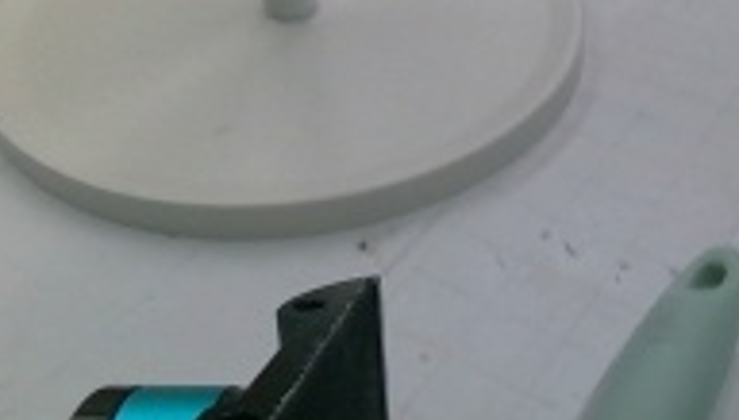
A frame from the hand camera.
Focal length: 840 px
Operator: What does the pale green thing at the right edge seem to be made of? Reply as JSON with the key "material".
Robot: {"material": "plastic"}
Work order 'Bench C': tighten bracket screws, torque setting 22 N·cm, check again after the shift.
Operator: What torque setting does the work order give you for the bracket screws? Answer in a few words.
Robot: 22 N·cm
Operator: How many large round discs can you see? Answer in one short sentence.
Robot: I can see one large round disc.
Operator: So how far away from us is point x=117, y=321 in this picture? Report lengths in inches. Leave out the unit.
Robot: 9.4
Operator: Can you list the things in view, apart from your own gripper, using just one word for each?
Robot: Base, handle, table
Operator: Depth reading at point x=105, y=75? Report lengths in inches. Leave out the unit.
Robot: 11.9
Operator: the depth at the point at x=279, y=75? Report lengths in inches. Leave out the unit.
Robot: 11.5
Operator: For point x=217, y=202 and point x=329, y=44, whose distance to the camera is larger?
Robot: point x=329, y=44
